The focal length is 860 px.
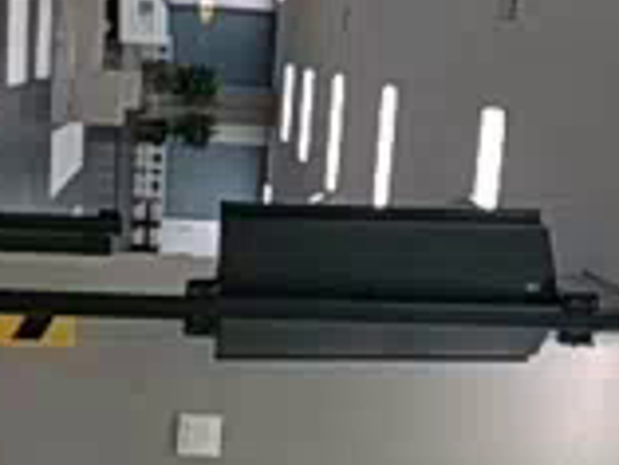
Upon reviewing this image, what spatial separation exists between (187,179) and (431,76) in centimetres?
616.2

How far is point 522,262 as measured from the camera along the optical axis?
182.6 cm

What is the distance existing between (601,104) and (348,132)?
4929 mm

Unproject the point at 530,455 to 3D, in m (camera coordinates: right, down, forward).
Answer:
(0.653, 0.657, 2.636)

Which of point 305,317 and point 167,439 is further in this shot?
point 167,439

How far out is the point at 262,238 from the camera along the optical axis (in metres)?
1.742

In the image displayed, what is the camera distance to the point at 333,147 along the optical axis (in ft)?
28.619

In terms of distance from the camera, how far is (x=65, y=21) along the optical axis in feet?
20.869

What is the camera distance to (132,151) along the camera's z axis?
1051.8 centimetres

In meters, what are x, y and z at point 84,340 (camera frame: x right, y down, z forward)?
(-0.623, 0.296, 2.372)

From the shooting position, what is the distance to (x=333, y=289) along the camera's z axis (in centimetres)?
173.9

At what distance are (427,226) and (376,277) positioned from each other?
163mm

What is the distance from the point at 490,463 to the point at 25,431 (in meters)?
1.350

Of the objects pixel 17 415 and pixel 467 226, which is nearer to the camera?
pixel 467 226

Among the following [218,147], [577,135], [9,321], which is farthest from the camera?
[218,147]

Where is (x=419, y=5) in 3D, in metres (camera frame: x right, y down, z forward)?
(0.763, -1.582, 5.847)

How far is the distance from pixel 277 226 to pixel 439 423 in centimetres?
109.0

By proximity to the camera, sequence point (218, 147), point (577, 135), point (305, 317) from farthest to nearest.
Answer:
point (218, 147) → point (577, 135) → point (305, 317)

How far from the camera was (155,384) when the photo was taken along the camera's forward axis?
2.427 meters

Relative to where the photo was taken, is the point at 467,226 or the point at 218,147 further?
the point at 218,147

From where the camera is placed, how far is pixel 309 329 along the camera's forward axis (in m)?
1.739

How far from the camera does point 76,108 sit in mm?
6579

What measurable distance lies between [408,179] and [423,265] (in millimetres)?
4312
